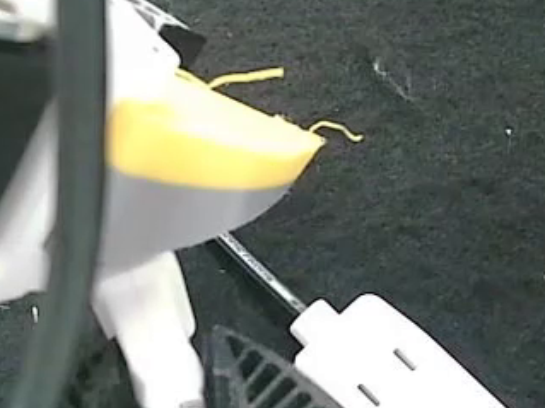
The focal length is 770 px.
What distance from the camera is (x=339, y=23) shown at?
24.0 centimetres

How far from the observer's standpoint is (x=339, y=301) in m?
0.202

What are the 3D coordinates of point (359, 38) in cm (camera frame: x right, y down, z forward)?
(2.6, -5.0, 23.8)

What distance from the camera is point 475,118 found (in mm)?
227

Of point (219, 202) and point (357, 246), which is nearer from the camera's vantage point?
point (219, 202)

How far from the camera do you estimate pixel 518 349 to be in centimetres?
19.8

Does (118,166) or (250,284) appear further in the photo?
(250,284)

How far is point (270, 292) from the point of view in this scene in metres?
0.202

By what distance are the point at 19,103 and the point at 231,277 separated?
11.8 cm

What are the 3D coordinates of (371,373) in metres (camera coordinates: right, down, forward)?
(0.023, 0.038, 0.176)

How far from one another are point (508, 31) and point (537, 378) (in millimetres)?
106

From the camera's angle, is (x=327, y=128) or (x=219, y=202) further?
(x=327, y=128)

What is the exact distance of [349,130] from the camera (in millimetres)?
224

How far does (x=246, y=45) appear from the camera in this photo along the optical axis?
0.235m

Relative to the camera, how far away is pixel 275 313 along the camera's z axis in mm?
200

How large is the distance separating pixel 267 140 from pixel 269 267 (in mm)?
91

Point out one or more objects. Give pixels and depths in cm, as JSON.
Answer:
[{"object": "white socket", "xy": [422, 398], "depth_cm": 17.3}]
